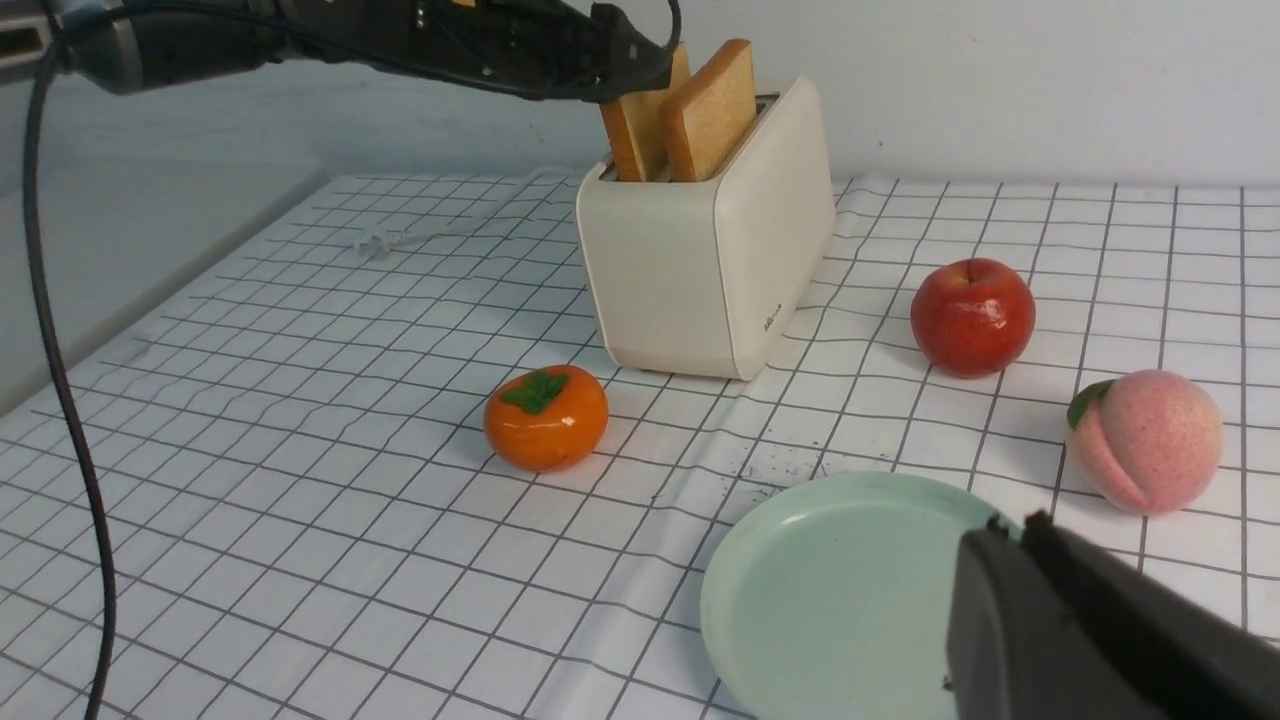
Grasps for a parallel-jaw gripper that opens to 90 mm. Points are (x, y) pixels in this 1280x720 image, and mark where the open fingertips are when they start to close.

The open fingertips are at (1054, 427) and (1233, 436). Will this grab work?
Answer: Yes

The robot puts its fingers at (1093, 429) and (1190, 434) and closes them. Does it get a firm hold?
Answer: No

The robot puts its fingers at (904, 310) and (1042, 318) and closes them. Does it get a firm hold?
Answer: Yes

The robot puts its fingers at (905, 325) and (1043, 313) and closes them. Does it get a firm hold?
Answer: Yes

